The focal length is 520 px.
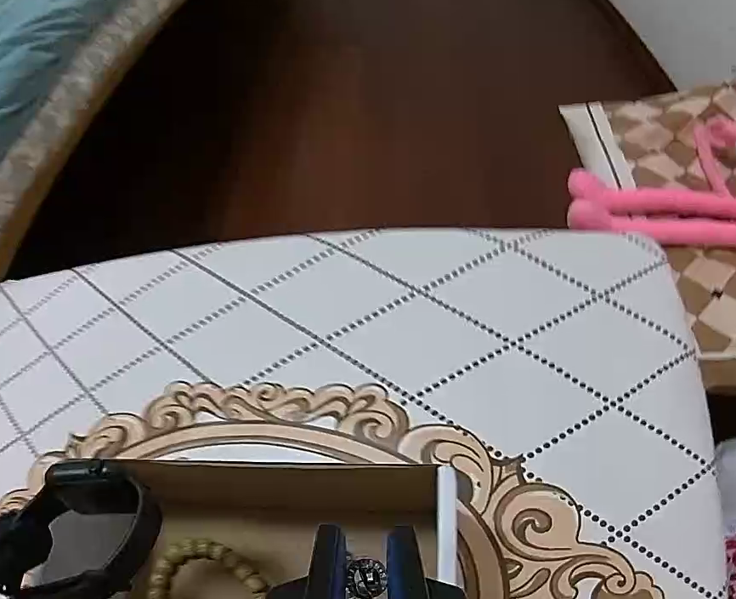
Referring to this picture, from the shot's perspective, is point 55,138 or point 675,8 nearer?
point 55,138

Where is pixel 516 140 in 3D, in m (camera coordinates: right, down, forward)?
(0.307, -0.345, 1.047)

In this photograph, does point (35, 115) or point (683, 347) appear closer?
point (683, 347)

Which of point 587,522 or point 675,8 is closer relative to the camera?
point 587,522

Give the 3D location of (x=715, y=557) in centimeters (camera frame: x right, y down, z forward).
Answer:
(17.2, 11.5, 19.1)

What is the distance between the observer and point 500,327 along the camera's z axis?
283mm

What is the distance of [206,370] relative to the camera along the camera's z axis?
0.986ft

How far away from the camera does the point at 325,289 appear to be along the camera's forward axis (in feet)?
1.043

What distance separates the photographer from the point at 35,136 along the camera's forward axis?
608mm

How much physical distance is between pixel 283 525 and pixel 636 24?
4.815 feet

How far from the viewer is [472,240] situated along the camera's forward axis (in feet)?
1.054

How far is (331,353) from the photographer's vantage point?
29.1 centimetres

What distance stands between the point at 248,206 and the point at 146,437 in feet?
2.688

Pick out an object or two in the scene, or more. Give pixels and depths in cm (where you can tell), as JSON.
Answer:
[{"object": "bead bracelet", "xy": [181, 576]}, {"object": "watch", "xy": [95, 533], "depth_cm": 19.5}]

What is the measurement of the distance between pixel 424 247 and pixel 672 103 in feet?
2.031

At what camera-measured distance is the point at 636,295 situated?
0.921ft

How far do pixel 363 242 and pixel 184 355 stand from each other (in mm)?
132

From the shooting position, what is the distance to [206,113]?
130.1 cm
